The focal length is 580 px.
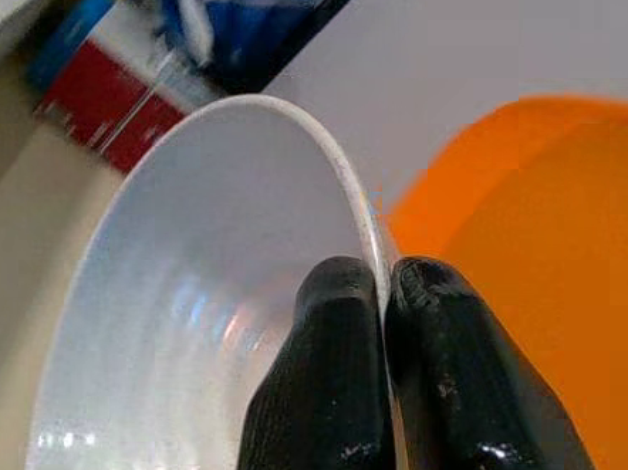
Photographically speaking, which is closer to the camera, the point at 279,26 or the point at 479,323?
the point at 479,323

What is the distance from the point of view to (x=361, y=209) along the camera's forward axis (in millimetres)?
103

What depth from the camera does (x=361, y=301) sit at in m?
0.077

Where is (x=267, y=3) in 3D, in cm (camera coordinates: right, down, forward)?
(-6.6, -33.4, 83.3)

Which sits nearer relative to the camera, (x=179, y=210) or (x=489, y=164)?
(x=179, y=210)

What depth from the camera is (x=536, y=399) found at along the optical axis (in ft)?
0.206

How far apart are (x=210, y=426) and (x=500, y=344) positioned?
0.500 ft

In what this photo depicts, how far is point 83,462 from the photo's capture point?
195 mm

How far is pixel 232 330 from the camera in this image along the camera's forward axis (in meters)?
0.208

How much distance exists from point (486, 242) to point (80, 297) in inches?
7.13

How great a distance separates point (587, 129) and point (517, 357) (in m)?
0.226

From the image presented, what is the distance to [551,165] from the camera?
0.267 metres

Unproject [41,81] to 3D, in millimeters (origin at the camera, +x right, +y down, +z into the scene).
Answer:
(-404, -229, 874)

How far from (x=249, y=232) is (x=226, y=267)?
0.020 meters

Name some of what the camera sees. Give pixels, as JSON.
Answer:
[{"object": "plate", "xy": [577, 310]}]

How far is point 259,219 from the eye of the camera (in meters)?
0.185

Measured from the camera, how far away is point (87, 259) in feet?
0.669
